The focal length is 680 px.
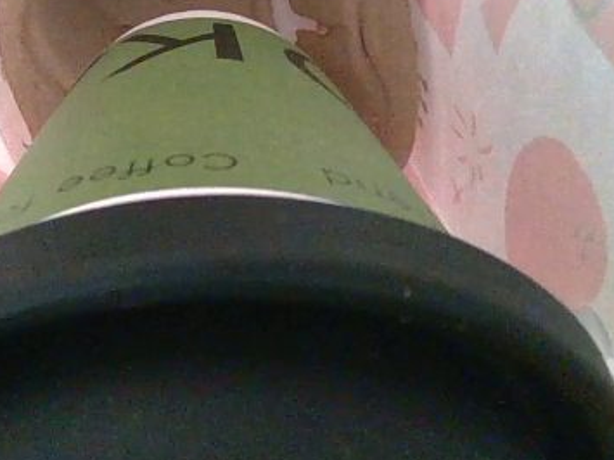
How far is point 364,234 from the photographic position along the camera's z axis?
5.6cm

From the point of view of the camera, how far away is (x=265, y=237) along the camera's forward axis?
5.3 cm

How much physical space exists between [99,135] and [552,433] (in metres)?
0.056

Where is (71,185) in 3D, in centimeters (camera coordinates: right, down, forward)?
(-2.4, -0.4, 6.6)

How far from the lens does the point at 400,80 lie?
0.192 meters

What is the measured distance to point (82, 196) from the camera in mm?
63

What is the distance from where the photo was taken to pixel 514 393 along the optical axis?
0.211 ft

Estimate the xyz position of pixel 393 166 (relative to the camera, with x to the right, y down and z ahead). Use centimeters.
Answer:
(1.1, -0.8, 9.2)

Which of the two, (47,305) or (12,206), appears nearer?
(47,305)

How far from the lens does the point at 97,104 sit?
0.089m

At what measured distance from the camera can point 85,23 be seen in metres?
0.186

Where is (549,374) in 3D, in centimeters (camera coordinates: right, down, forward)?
(2.0, 1.2, 6.0)

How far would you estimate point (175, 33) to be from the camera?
0.113 metres

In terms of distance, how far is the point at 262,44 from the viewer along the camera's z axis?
115mm

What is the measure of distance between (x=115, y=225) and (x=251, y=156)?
0.019 m

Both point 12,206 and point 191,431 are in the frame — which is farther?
point 12,206

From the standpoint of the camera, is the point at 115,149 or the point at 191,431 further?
the point at 115,149

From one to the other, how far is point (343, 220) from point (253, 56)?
5.6 cm
